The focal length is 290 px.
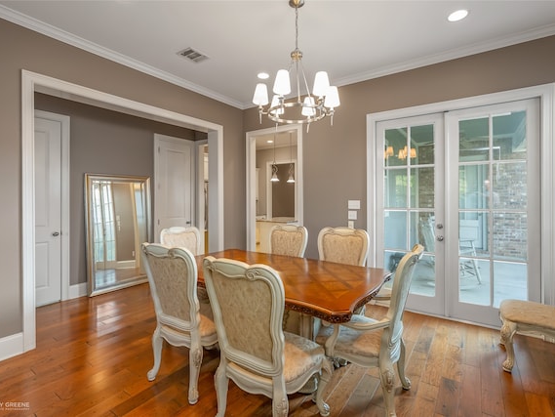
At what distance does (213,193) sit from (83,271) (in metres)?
2.05

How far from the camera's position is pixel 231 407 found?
1830 millimetres

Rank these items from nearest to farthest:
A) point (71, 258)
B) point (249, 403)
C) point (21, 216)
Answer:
point (249, 403) → point (21, 216) → point (71, 258)

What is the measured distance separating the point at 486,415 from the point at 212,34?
11.5 feet

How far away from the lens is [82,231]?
13.0ft

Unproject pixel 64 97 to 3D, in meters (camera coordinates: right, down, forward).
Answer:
(-2.09, -1.09, 2.82)

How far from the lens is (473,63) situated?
299 cm

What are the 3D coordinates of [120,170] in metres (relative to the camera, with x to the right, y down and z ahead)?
(-2.35, -0.57, 4.31)

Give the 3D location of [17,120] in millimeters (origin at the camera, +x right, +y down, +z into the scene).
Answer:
(-2178, -733, 2396)

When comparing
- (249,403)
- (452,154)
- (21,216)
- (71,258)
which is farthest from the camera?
(71,258)

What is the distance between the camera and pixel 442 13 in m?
2.42

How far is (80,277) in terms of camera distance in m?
3.93

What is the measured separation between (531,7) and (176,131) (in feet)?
15.3

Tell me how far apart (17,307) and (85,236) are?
168 cm

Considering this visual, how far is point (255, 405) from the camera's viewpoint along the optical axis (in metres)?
1.85

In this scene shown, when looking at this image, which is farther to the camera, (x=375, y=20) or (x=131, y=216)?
(x=131, y=216)

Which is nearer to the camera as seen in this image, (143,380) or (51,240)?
(143,380)

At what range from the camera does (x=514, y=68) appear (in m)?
2.81

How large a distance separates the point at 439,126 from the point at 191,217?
13.6 ft

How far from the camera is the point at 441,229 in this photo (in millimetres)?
3239

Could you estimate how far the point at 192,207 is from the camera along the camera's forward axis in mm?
5418

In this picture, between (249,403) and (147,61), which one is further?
(147,61)

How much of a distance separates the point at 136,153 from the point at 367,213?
139 inches
